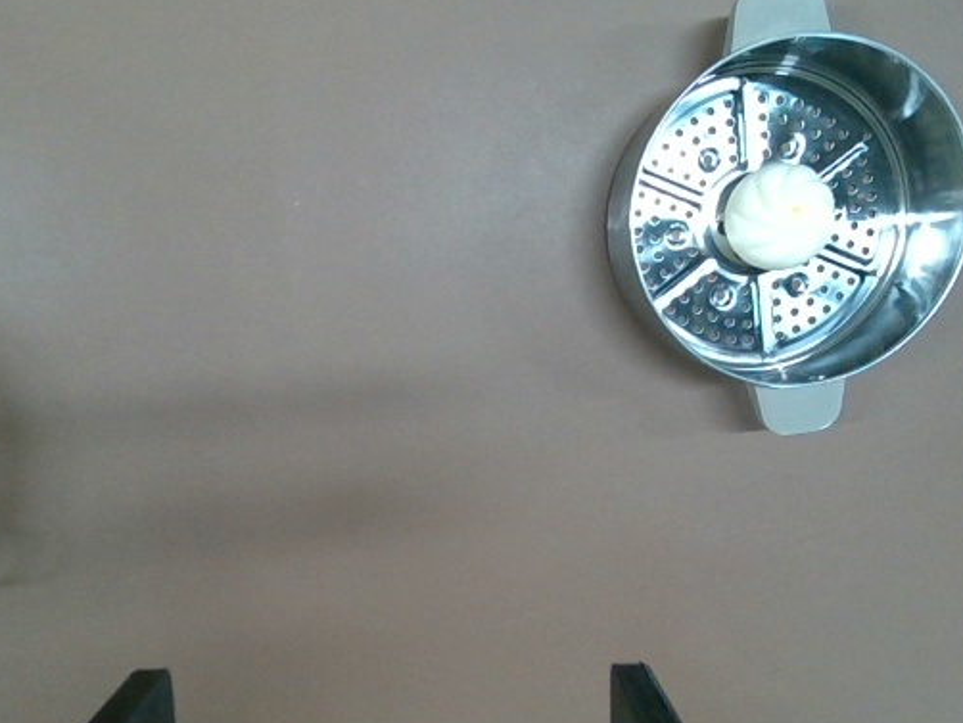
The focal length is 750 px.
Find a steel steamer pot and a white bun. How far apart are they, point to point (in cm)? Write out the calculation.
Steel steamer pot: pixel (927, 139), depth ≈ 52.7 cm
White bun: pixel (777, 213), depth ≈ 53.8 cm
Difference in the image plane ≈ 11.6 cm
Depth difference = 53.8 - 52.7 = 1.1 cm
Distance = √(difference in the image plane² + depth difference²) = √(11.6² + 1.1²) = 11.7 cm
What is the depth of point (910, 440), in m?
0.62
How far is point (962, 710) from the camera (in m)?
0.67
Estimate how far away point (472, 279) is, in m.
0.59
